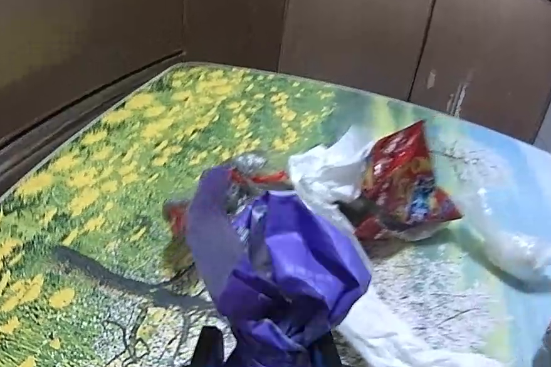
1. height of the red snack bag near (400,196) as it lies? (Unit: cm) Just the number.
6.9
